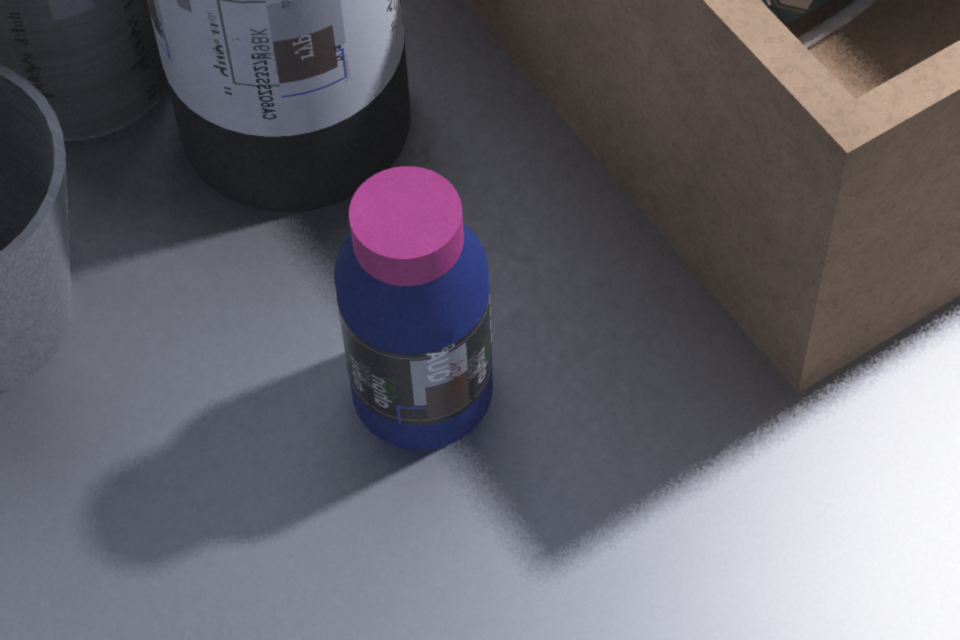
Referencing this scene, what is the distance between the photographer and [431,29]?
70.5 centimetres

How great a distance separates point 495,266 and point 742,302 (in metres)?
0.08

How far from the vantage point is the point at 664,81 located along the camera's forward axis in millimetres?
600

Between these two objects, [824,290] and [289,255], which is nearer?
[824,290]

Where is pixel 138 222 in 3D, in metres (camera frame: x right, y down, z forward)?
(-0.109, -0.031, 0.666)

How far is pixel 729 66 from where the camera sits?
558 millimetres

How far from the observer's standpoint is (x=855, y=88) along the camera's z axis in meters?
0.68

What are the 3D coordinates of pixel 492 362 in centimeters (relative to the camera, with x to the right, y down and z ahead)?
(0.4, 1.3, 63.5)

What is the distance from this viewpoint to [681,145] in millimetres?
611

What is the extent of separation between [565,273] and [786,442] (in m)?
0.09

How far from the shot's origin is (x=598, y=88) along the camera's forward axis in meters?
0.65

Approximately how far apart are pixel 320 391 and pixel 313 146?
75 mm

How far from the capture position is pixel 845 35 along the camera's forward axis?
0.69 m

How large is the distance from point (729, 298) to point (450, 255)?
0.388ft

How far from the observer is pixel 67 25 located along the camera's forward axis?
0.63m

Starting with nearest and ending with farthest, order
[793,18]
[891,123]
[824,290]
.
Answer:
[891,123]
[824,290]
[793,18]

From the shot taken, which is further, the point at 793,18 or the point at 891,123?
the point at 793,18

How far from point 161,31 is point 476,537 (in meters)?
0.17

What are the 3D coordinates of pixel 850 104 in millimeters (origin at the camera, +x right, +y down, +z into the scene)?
(95, -55, 533)

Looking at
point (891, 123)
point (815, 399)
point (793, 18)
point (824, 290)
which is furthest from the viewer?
point (793, 18)

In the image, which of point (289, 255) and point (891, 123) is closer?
point (891, 123)

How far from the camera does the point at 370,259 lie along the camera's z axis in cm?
55.1

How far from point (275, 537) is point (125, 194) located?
0.14 meters
